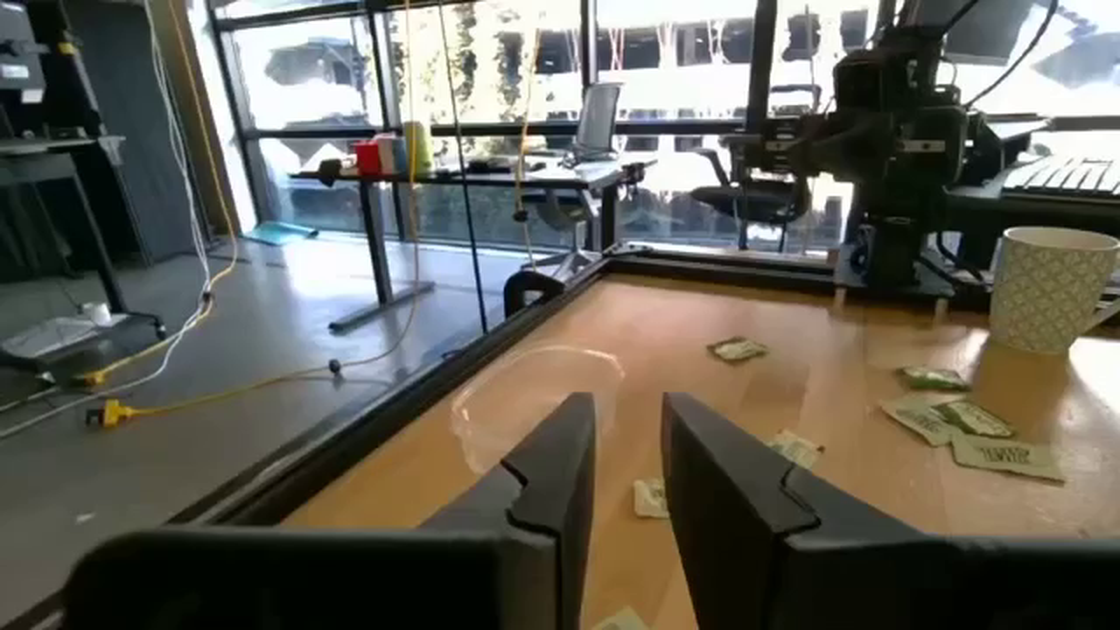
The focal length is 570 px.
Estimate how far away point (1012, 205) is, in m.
0.842
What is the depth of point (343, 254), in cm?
385.5
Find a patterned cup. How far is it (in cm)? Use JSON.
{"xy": [1056, 265], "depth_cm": 50.1}
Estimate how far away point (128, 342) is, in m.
2.465
